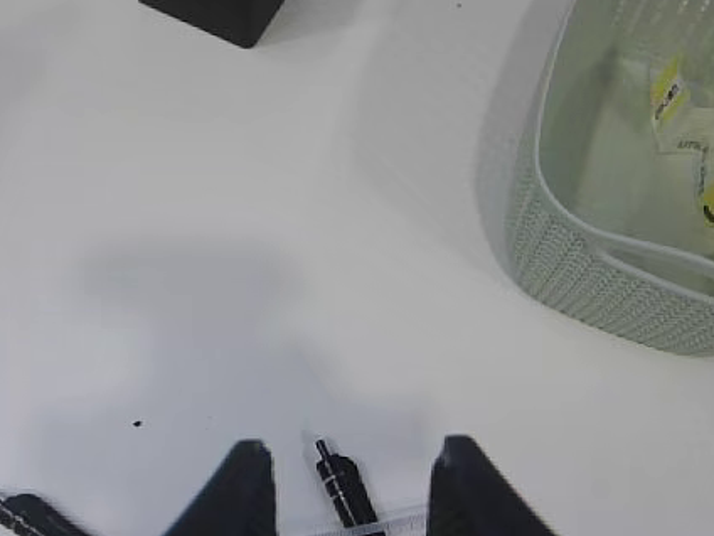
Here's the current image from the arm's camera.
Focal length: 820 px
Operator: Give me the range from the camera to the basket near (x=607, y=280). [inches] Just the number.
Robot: 13.8
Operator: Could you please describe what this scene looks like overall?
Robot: A white surface is seen from above, with a pale green textured container at the right that has some crumpled packaging inside. Two dark gripper fingers reach in from the bottom edge, with a black pen-like object and part of a clear ruler-like strip between them. Part of a black object shows at the top, and another dark object is partly visible in the lower left corner.
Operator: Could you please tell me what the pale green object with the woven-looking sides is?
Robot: A plastic basket
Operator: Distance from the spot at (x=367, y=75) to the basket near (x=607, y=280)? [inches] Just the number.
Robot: 7.6
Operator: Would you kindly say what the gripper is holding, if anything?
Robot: Nothing; the fingers are open
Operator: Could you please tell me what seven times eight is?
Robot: Seven times eight is fifty-six.
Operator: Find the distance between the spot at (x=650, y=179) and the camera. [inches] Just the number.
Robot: 18.0
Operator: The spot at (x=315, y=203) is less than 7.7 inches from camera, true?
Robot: No.
